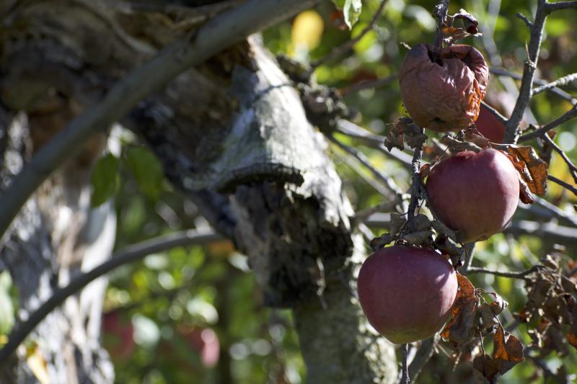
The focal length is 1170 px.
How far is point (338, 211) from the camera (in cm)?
112.1
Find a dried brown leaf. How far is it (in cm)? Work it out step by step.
Pixel: (462, 315)
Edge pixels: (456, 348), (468, 279)
Size in pixels = √((468 - 456)² + (348 - 279)²) = 70 px
Real size ≈ 5.1 cm
Distance from the camera = focal length · real size / size in pixels = 1170 · 5.1 / 70 = 85.2 cm
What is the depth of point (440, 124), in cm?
83.5
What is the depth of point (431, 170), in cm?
84.5
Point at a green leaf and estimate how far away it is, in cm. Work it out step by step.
Pixel: (104, 179)
Edge pixels: (97, 206), (110, 154)
Size in pixels = √((110 - 97)² + (206 - 154)²) = 54 px
Real size ≈ 6.2 cm
Distance from the camera = focal length · real size / size in pixels = 1170 · 6.2 / 54 = 134.3 cm
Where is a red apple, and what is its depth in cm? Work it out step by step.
Pixel: (407, 292)
Edge pixels: (360, 271), (450, 312)
Size in pixels = √((450 - 360)² + (312 - 271)²) = 99 px
Real size ≈ 6.9 cm
Distance from the camera = focal length · real size / size in pixels = 1170 · 6.9 / 99 = 81.5 cm
